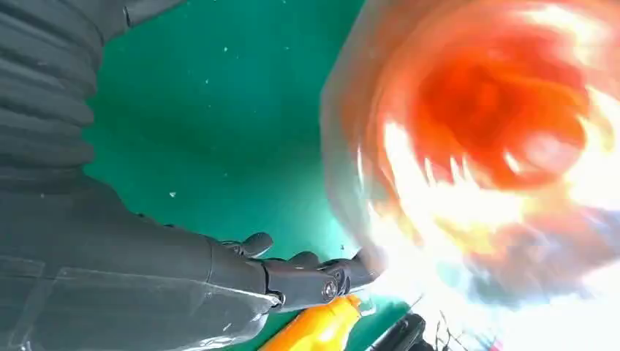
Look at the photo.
Comparing how far pixel column 125, row 140 and pixel column 431, row 325 are from the camera, the farther is pixel column 431, row 325.
Comparing how far pixel column 204, row 103 and pixel column 190, row 225 are from the camera, the farther is pixel column 190, row 225.
Comparing how far pixel column 356, row 308 and pixel column 162, row 91 are from the camera, the farther is pixel column 356, row 308.
